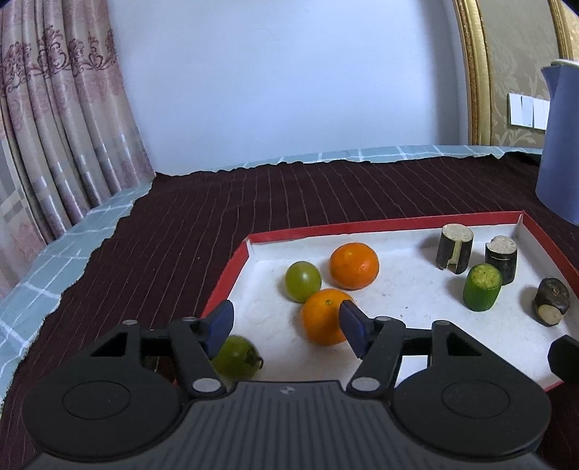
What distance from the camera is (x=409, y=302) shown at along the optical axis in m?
0.203

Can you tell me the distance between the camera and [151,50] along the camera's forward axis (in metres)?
0.742

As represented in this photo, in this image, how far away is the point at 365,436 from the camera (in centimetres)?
4.1

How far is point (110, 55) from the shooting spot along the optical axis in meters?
0.767

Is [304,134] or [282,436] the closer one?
[282,436]

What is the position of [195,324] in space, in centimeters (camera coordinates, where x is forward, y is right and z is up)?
(10.1, -3.7, -3.4)

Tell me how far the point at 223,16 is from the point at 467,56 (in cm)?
73.4

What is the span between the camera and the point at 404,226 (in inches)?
9.69

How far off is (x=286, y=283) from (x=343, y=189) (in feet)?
0.745

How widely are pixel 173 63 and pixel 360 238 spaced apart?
0.949 meters

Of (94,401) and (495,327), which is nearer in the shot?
(94,401)

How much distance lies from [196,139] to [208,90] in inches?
7.71

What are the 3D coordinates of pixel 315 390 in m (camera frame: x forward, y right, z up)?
(0.057, 0.007, -0.036)

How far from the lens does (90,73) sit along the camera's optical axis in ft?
2.314

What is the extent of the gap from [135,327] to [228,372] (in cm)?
9.7

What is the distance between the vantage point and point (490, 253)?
184mm

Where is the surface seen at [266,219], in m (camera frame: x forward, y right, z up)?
(0.364, -0.028, 0.028)

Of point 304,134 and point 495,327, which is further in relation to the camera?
point 304,134

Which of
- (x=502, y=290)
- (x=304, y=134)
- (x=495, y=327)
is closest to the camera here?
(x=495, y=327)

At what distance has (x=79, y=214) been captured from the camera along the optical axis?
69.7cm

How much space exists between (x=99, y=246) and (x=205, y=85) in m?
0.665

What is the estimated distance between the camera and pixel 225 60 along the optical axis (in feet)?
2.392

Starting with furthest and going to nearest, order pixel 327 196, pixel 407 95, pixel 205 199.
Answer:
pixel 407 95, pixel 205 199, pixel 327 196
